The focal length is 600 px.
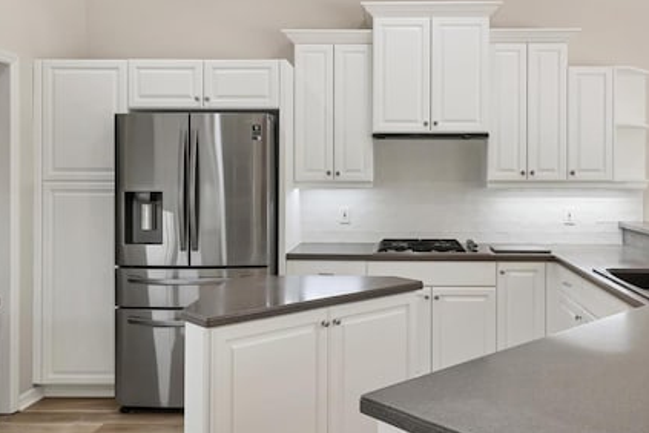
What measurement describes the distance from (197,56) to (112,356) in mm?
2099

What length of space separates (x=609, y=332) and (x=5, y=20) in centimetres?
354

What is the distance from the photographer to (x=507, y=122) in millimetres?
3834

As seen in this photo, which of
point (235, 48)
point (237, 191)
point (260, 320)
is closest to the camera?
point (260, 320)

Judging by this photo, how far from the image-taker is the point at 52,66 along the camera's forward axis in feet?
12.4

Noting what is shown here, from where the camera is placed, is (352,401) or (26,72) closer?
(352,401)

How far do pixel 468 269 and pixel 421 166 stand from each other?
35.3 inches

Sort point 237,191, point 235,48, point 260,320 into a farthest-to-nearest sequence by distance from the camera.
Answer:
point 235,48
point 237,191
point 260,320

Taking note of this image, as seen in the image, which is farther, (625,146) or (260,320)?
(625,146)

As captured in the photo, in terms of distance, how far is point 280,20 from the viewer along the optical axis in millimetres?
4288

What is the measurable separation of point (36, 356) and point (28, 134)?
4.41 feet

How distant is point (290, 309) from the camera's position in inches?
87.2

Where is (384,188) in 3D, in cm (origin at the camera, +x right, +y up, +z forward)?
(43, 20, 426)

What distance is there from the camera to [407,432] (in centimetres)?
113

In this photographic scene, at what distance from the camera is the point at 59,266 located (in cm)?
387

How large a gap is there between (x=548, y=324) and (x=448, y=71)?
1697 millimetres

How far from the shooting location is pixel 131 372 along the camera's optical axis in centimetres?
367

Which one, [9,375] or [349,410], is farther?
[9,375]

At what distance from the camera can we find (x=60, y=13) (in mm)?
4123

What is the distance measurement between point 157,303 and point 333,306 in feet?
5.40

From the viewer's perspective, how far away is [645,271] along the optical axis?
2871mm

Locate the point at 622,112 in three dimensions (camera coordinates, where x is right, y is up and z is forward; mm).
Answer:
(2042, 707, 3906)

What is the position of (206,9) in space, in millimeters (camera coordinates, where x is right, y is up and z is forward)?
(-846, 1494, 4356)
